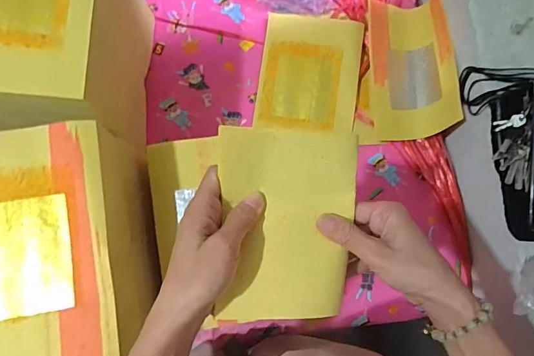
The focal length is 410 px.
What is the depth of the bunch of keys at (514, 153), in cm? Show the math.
Edges: (525, 106), (526, 191)
Physical size ≈ 10.8 cm
Size in pixels = sqrt((526 - 525)^2 + (191 - 106)^2) = 85 px
Depth = focal length * physical size / size in pixels = 410 * 10.8 / 85 = 52.1 cm
